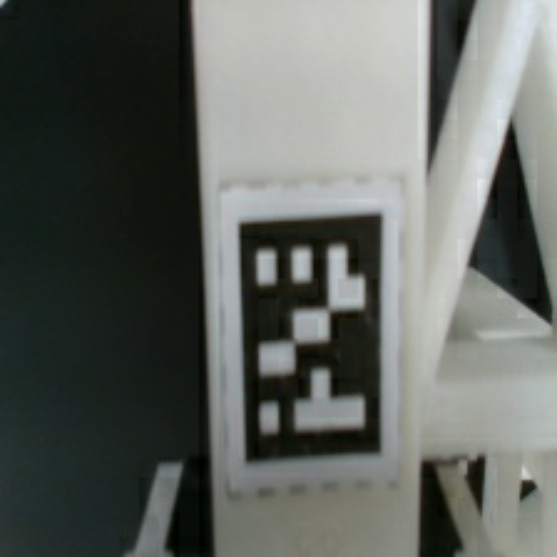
How much distance separates the camera from the spot at pixel (75,147)? Use mm.
200 mm
What distance is the spot at pixel (525,294) from the camera at? Use mm.
201 mm
Estimate the camera's range to the spot at pixel (100,50). Use mm.
195 mm
